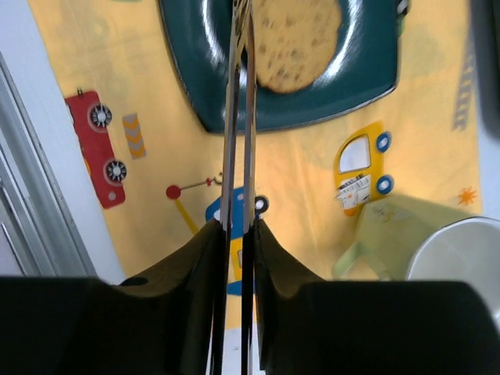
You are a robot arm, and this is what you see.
Horizontally, the plate at pixel 367,70 is offset from the gripper to the right.
Moving straight along its axis, the tool tip reaches the level of the plate at pixel 367,70 after 15.7 cm.
